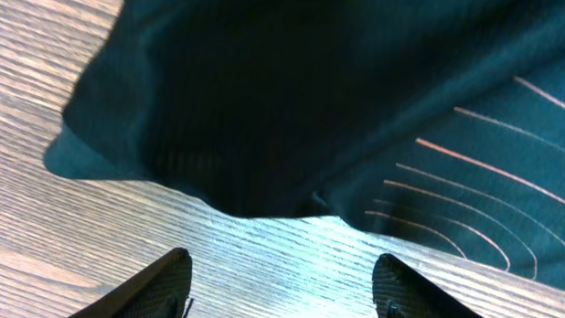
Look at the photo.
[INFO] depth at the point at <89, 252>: 13.8 centimeters.
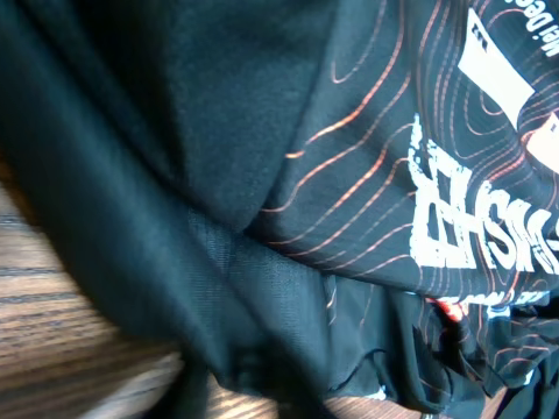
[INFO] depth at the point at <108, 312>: 8.1 centimeters.
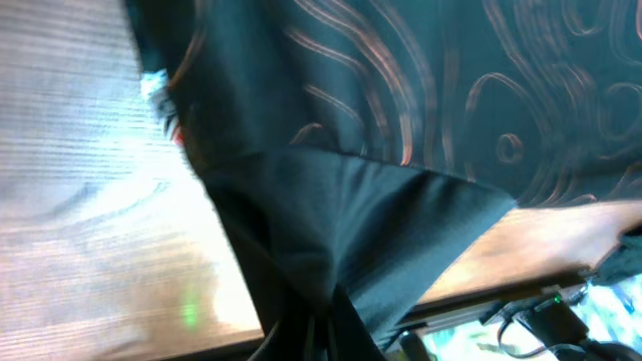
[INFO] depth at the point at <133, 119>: 13.7 centimeters.
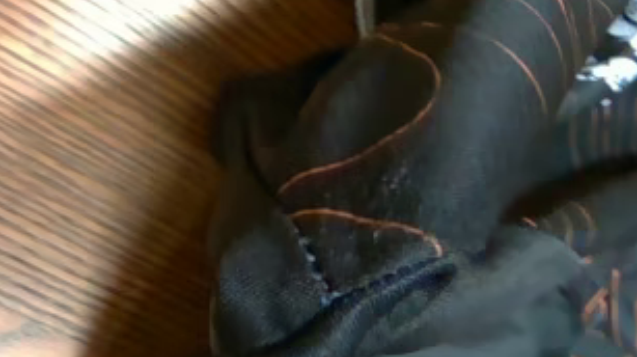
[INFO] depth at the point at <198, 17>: 18.6 centimeters.
